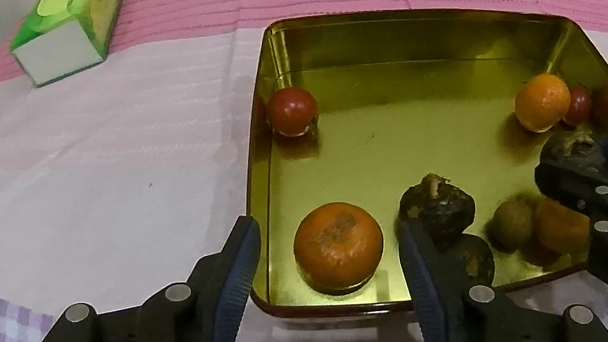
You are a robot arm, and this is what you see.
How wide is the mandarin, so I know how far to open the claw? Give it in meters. 0.041
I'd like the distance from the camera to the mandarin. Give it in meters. 0.149
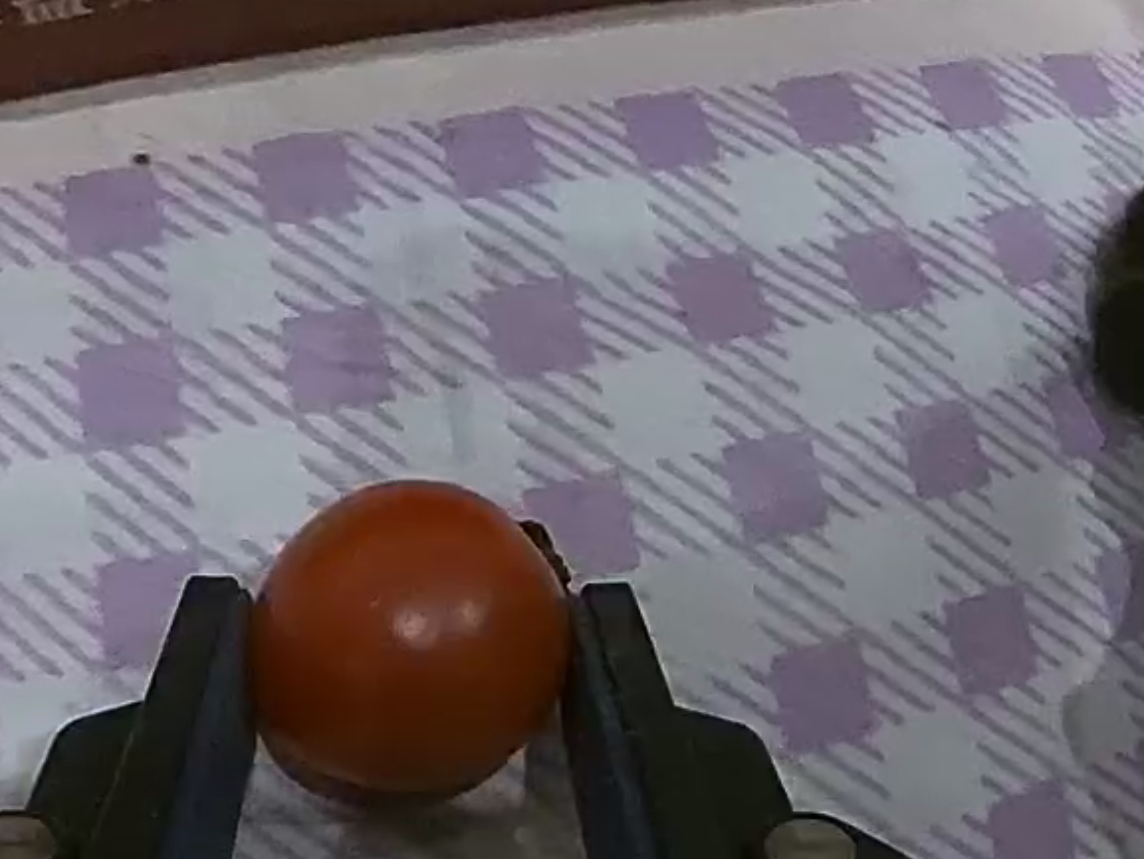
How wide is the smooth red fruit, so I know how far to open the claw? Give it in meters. 0.030
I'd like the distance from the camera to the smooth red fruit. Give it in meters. 0.106
